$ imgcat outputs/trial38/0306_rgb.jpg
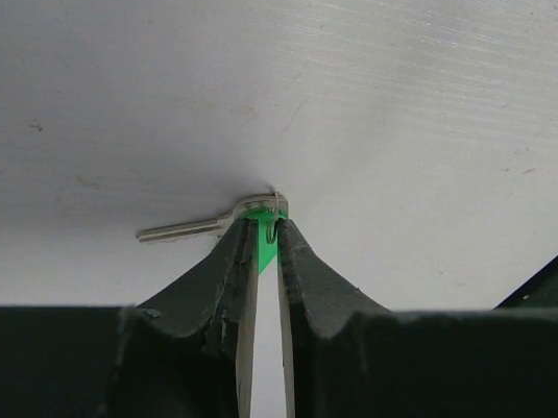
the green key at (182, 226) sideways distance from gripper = 1.1 inches left
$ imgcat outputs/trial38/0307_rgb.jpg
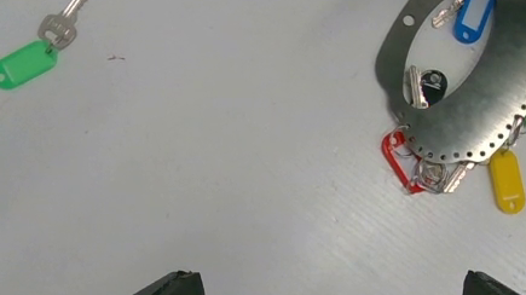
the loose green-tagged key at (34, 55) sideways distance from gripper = 8.5 inches left
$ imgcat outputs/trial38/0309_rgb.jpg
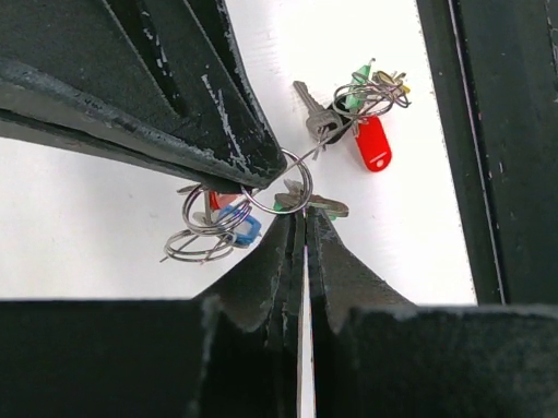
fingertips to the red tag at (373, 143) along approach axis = 5.9 inches
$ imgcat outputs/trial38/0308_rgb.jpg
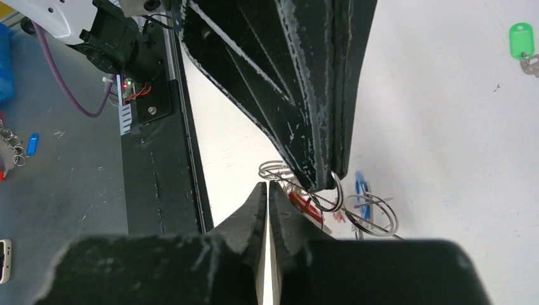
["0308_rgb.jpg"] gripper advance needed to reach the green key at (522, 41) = 9.2 inches
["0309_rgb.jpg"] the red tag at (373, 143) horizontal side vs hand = right
